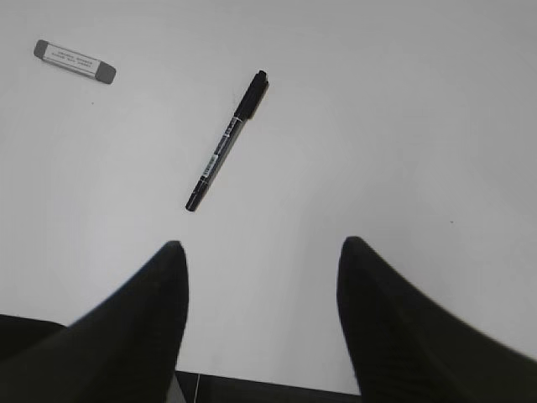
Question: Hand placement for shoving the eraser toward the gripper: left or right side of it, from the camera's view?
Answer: left

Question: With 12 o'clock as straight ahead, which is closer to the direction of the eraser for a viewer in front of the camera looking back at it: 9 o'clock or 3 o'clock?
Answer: 3 o'clock

